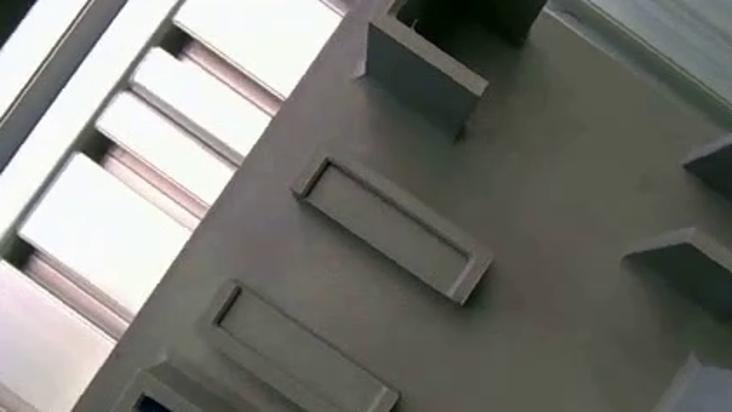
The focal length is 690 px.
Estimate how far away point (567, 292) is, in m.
0.20
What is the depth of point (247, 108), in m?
0.21
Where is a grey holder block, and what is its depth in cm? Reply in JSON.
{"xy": [362, 200], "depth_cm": 19.1}
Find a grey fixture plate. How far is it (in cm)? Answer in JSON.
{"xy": [532, 383], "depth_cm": 20.1}
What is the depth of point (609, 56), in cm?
20.3
